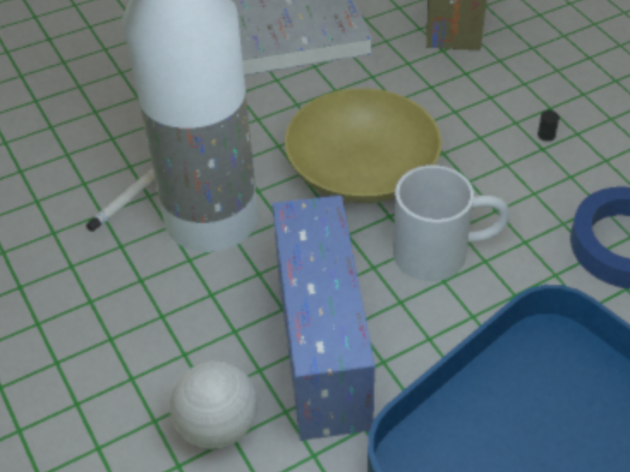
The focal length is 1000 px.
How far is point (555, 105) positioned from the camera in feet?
3.493

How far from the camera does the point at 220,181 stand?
0.877m

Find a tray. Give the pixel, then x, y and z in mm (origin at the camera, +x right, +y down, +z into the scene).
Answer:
(574,471), at (204, 186, 775)

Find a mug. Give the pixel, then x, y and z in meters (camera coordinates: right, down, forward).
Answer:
(438, 239), at (0.108, 0.003, 0.865)

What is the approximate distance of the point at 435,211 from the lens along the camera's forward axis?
3.066 feet

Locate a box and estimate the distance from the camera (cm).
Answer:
[323,318], 76.9 cm

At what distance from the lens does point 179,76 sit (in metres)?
0.784

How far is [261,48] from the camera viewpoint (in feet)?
3.615

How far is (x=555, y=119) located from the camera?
1.010m

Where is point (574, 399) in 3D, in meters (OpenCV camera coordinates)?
(0.216, 0.136, 0.818)

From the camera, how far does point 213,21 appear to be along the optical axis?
0.769 meters

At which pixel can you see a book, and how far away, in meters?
(297,23), 1.132 meters

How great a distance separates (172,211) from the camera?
2.999 ft
